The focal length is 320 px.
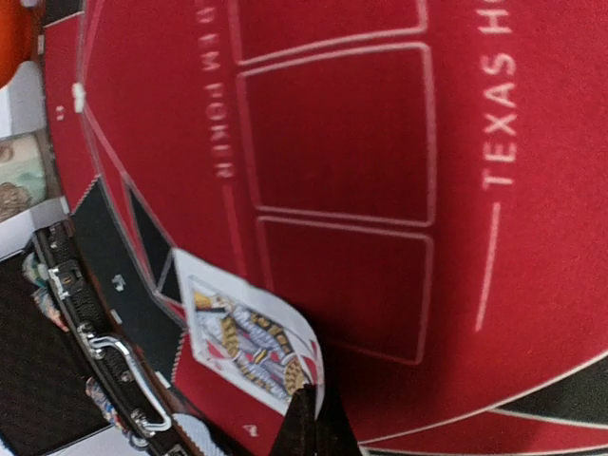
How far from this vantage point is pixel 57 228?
20.3cm

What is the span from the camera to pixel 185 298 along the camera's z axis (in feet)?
0.403

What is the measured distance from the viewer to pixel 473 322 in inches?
2.40

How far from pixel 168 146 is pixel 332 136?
0.196 feet

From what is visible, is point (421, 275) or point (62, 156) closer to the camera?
point (421, 275)

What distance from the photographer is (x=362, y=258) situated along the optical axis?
0.070 m

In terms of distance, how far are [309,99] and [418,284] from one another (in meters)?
0.045

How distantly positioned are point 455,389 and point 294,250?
55 millimetres

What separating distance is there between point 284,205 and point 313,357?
0.150 feet

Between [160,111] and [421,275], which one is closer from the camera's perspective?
[421,275]

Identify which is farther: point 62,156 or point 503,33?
point 62,156

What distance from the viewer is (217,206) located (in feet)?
0.297

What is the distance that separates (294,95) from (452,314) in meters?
0.058

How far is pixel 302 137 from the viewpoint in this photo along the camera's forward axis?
6.7 centimetres

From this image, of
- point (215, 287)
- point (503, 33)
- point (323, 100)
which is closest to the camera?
point (503, 33)

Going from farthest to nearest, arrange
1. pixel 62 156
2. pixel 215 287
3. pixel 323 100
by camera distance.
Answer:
1. pixel 62 156
2. pixel 215 287
3. pixel 323 100

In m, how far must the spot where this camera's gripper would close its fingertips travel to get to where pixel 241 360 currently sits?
0.037

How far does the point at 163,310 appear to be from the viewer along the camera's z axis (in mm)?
141

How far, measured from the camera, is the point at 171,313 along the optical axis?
0.137 m

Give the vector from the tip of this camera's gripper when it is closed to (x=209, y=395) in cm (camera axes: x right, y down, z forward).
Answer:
(-5.8, 3.4, 6.0)

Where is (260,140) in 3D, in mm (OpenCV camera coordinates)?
(-13, -23, 73)

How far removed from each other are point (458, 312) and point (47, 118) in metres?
0.268

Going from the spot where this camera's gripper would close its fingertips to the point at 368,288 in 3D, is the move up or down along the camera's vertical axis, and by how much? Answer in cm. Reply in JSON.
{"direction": "up", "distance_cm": 4.1}

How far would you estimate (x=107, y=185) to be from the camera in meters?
0.131

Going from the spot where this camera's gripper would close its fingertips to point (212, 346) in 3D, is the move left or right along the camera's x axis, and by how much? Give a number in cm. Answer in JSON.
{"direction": "left", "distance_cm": 4.4}

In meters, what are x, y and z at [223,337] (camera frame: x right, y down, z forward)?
(-0.035, 0.039, 0.117)

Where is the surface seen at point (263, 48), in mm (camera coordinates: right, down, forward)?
(-11, -43, 63)
